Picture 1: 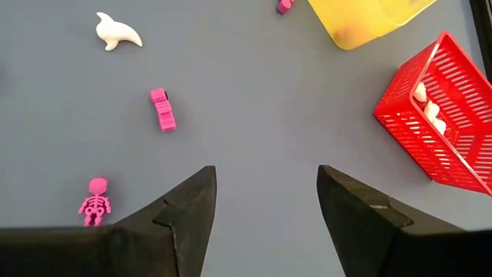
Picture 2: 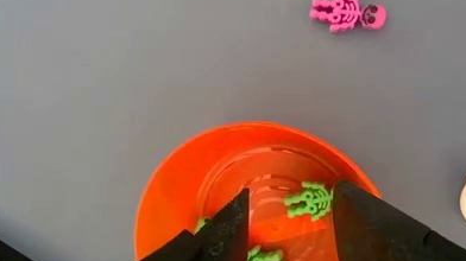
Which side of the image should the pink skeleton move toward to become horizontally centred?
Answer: left
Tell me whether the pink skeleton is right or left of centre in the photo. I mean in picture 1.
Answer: left
